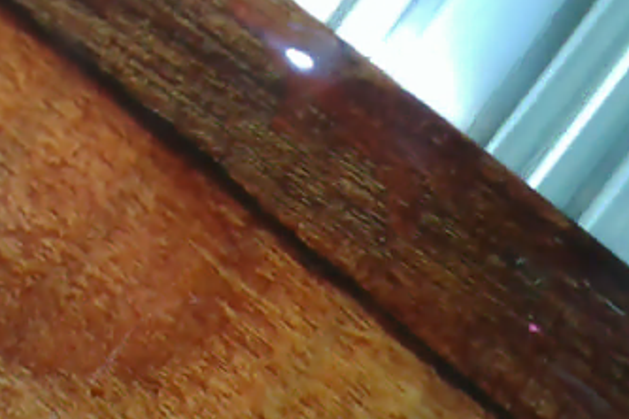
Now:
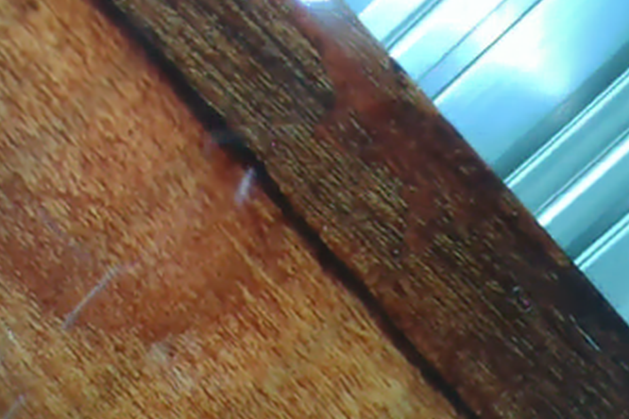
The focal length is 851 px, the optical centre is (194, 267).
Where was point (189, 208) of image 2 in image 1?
[151, 225]
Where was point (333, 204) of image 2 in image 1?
[305, 198]
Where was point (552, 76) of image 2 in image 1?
[512, 30]
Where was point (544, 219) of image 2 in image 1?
[534, 181]
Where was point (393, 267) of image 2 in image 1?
[382, 256]
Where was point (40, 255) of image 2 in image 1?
out of view
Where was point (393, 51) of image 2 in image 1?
[339, 30]
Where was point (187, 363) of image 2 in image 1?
[175, 398]
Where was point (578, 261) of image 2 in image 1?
[582, 219]
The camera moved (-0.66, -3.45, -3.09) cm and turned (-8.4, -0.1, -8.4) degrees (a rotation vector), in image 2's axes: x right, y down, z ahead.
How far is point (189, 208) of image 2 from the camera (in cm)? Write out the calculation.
Match in image 1: (151, 225)
Lens distortion: small
Without the rotation = (151, 225) rotated by (8.4, 0.1, 8.4) degrees = (168, 93)
Disparity in y = 93 - 208 = -115 px
Pixels from centre = 93 - 267 = -174 px
Depth = (focal length · move down - pixels from centre · move ahead) / disparity = (851 · (-3.45) - (-174) · (-3.09)) / (-115) = (-2935.95 - 537.66) / (-115) = -3473.61 / (-115) = 30.2 cm
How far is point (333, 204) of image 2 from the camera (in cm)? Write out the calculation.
Match in image 1: (305, 198)
Lens distortion: small
Without the rotation = (305, 198) rotated by (8.4, 0.1, 8.4) degrees = (327, 88)
Disparity in y = 88 - 204 = -116 px
Pixels from centre = 88 - 267 = -179 px
Depth = (focal length · move down - pixels from centre · move ahead) / disparity = (851 · (-3.45) - (-179) · (-3.09)) / (-116) = (-2935.95 - 553.11) / (-116) = -3489.06 / (-116) = 30.1 cm
